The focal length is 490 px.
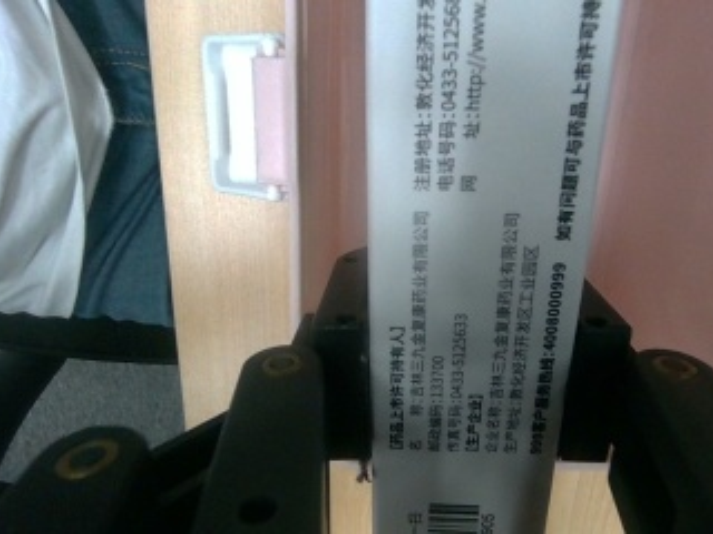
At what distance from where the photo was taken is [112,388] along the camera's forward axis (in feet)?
3.322

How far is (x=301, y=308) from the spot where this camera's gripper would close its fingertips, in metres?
0.047

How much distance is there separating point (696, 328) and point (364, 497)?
0.230 m

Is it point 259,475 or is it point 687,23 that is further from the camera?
point 687,23

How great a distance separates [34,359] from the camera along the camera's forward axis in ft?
1.659

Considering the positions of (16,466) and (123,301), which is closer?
(123,301)

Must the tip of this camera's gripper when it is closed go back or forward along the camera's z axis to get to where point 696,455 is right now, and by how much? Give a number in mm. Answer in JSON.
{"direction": "back", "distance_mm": 59}

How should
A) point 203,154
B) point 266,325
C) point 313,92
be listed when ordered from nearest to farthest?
point 313,92 → point 203,154 → point 266,325

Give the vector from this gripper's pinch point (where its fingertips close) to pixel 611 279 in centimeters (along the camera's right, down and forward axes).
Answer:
(11.9, -0.2, 13.9)

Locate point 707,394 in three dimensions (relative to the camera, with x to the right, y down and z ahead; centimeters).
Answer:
(4.8, 1.7, 6.1)

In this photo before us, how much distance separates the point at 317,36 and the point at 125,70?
18.2 cm

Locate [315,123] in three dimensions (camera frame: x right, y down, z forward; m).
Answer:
(-0.012, -0.043, 0.145)

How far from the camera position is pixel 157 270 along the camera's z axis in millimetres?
333

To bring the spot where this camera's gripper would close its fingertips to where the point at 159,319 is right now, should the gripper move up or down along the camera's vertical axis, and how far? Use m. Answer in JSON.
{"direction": "down", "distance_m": 0.030}

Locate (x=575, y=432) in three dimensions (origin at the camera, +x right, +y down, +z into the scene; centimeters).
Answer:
(3.6, 2.7, 7.5)

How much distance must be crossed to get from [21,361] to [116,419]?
60.1 cm

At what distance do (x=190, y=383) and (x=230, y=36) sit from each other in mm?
217

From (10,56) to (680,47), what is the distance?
12.11 inches

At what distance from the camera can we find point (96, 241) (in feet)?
1.048

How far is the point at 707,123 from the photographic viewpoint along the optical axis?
0.182 m

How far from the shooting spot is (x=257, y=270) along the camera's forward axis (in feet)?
0.891

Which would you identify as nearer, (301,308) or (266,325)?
(301,308)

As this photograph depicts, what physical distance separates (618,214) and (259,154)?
198 mm

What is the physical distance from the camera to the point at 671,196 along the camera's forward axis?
0.203m

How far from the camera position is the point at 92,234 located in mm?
317

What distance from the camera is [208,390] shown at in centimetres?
29.8

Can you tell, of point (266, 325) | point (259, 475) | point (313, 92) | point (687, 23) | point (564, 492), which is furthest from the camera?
point (564, 492)
